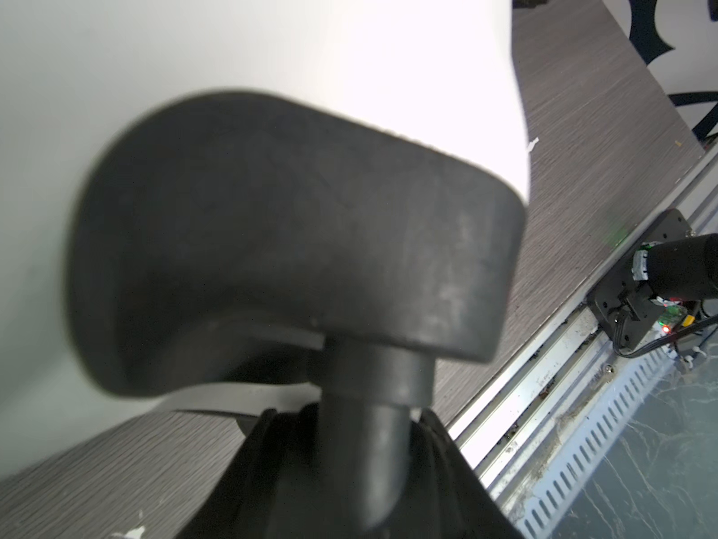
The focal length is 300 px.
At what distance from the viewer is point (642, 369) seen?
36.3cm

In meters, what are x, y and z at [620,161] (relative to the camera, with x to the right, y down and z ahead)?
(0.341, -0.133, 0.409)

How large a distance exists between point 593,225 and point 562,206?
0.047 m

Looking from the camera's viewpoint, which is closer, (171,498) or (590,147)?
(171,498)

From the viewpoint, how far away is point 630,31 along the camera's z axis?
19.71 inches

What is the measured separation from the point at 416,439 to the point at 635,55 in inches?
25.82

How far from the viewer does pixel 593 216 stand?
1.240ft

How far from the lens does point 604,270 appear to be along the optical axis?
14.57 inches

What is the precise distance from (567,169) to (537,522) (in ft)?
1.163

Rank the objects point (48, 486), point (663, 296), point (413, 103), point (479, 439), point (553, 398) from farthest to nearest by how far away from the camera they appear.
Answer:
point (663, 296) → point (553, 398) → point (479, 439) → point (48, 486) → point (413, 103)

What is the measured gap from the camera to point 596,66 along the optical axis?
17.02 inches

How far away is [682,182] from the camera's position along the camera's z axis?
0.439 meters

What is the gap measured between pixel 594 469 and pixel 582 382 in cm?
7.7

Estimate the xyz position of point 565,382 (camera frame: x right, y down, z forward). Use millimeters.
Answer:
(212, 109, 327)

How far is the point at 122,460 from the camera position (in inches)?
8.16

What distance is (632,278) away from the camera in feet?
1.207

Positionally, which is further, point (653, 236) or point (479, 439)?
point (653, 236)
